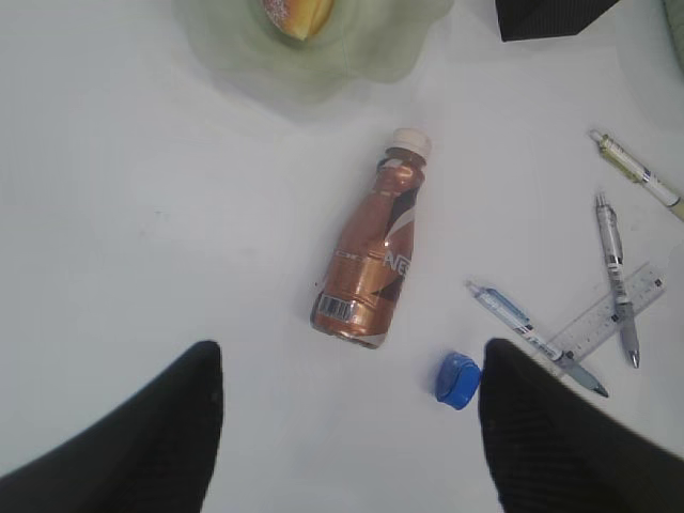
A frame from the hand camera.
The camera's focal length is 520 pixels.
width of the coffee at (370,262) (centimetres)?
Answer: I'd say 5.2 centimetres.
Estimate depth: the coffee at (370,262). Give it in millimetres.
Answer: Somewhere near 365 millimetres.
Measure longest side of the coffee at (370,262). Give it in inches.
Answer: It comes to about 6.3 inches.
